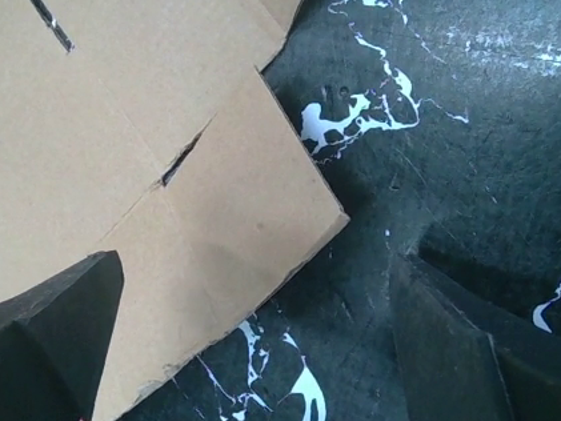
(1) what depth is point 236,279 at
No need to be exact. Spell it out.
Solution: One hundred eighty-three millimetres.
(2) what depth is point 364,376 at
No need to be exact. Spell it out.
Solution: One hundred seventy-six millimetres.
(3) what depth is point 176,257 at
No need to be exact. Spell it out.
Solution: One hundred ninety-seven millimetres.
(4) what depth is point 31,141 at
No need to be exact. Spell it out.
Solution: Two hundred twenty-six millimetres.
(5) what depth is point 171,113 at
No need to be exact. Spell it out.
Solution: One hundred ninety-three millimetres.
